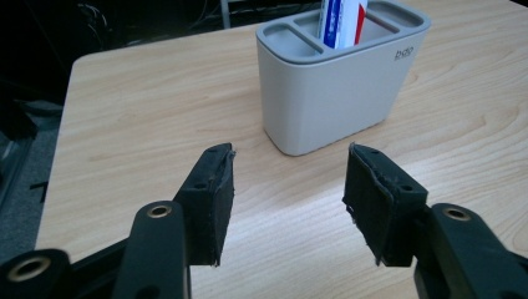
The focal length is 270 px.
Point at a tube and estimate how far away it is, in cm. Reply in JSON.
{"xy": [341, 19], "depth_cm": 23.4}
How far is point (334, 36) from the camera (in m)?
0.239
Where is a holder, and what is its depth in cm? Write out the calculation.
Location: (340, 86)
Opposite edges: (262, 97), (424, 34)
Size in pixels = √((424 − 262)² + (97 − 34)²) = 174 px
True size ≈ 15.1 cm
Distance = focal length × true size / size in pixels = 270 × 15.1 / 174 = 23.4 cm
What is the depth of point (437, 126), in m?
0.308
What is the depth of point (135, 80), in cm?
38.0
